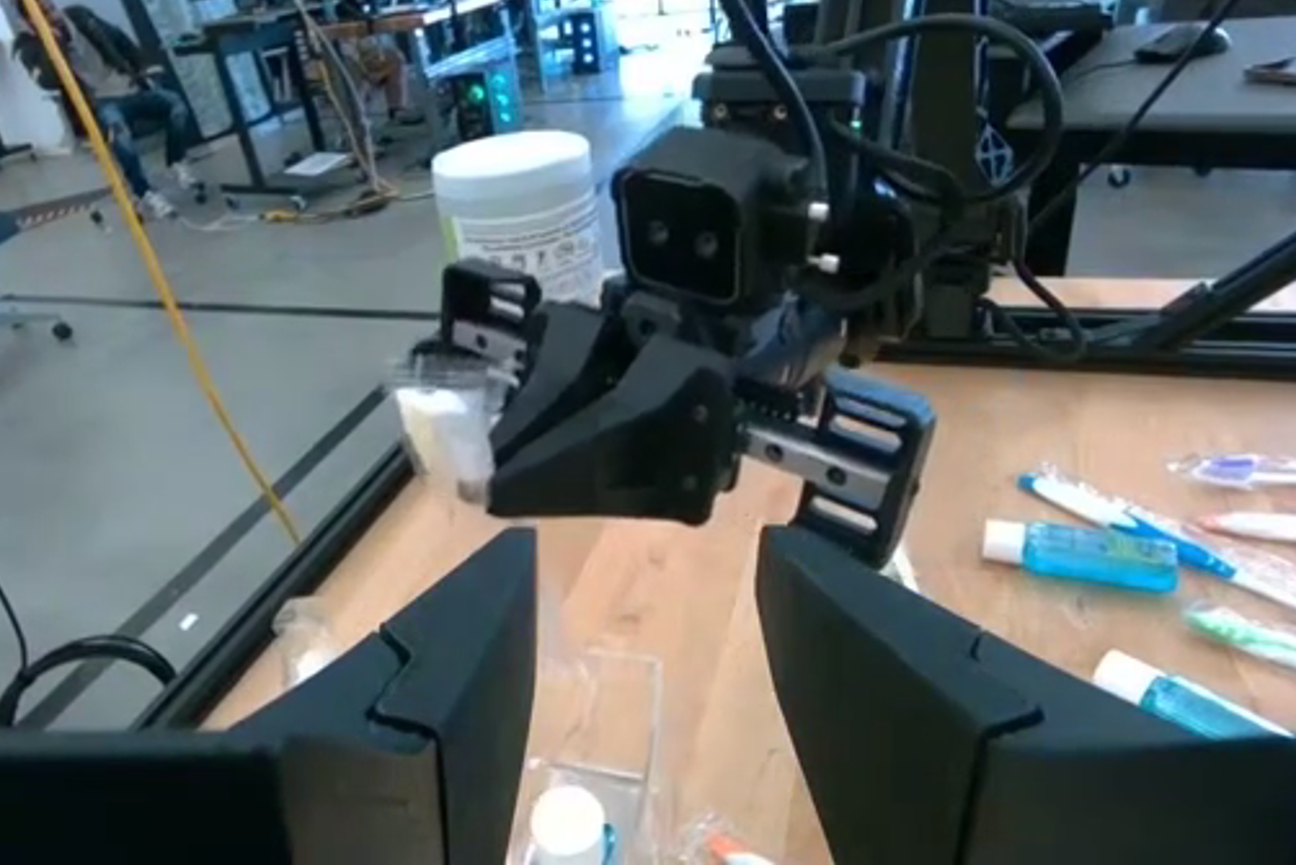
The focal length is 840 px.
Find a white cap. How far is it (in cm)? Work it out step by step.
Pixel: (569, 814)
Endpoints: (530, 824), (605, 824)
Apparent size = 605 - 530 = 75 px
Physical size: about 2.4 cm
Depth = focal length * physical size / apparent size = 840 * 2.4 / 75 = 26.9 cm
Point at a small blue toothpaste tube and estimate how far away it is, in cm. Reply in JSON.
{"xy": [1072, 553], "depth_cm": 44.1}
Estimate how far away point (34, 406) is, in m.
2.839
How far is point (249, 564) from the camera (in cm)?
193.6
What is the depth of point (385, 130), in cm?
488.5
